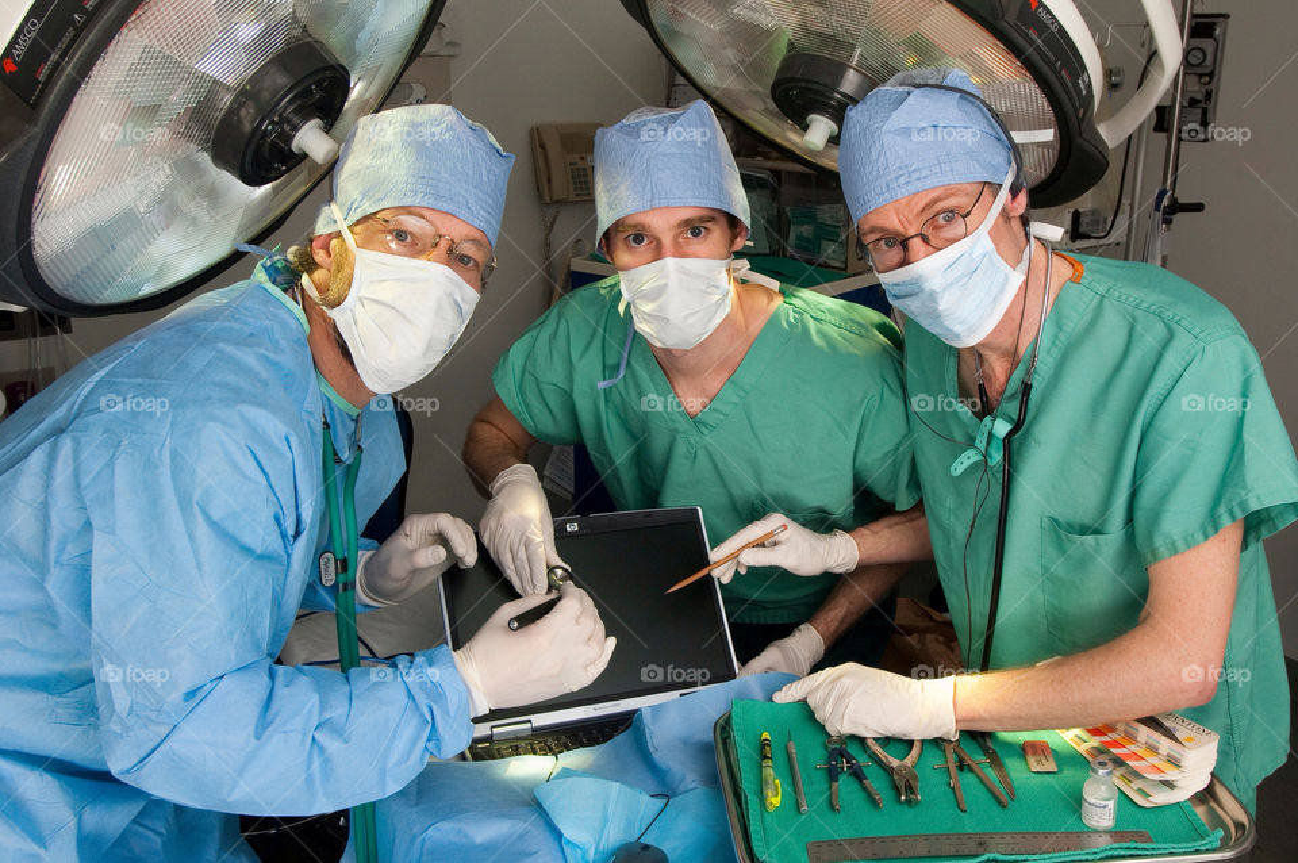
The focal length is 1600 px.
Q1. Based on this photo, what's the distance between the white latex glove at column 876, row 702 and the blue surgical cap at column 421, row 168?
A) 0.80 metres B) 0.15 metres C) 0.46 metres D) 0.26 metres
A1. A

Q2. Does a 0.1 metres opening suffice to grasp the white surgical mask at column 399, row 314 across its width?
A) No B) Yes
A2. A

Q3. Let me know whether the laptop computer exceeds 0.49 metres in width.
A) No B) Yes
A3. A

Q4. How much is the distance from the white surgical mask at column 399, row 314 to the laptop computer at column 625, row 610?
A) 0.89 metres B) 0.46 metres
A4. B

